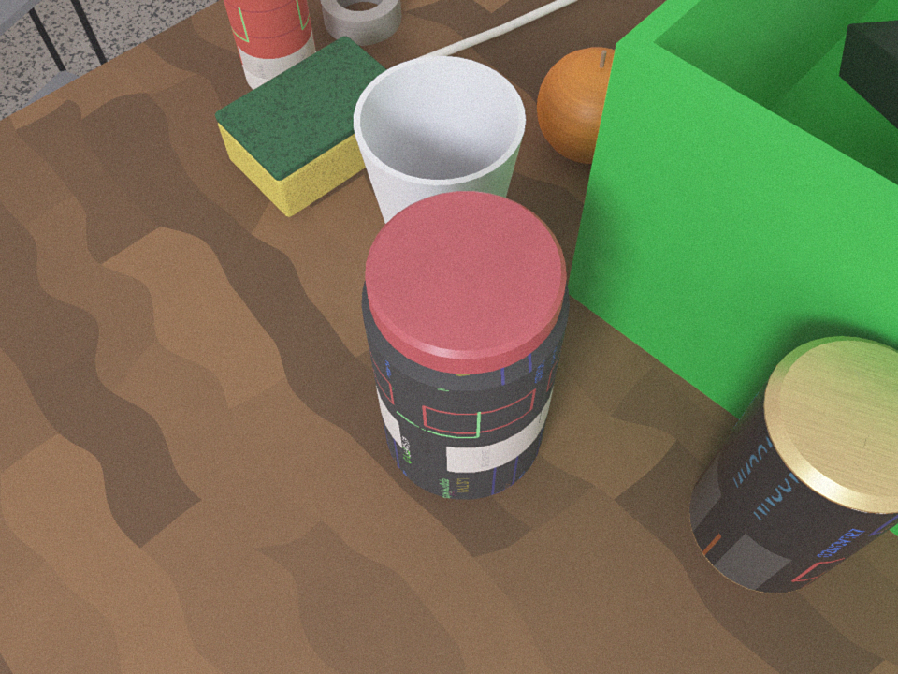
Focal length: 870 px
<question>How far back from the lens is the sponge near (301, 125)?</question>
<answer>~47.4 cm</answer>
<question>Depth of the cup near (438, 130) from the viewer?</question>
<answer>~45.2 cm</answer>
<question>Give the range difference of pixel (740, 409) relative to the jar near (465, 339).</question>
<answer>~13.2 cm</answer>
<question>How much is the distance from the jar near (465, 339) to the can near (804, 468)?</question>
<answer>~12.1 cm</answer>
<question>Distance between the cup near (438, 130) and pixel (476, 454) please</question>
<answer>~18.5 cm</answer>
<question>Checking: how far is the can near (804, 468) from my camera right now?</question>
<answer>~28.8 cm</answer>
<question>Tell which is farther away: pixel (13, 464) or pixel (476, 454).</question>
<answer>Pixel (13, 464)</answer>
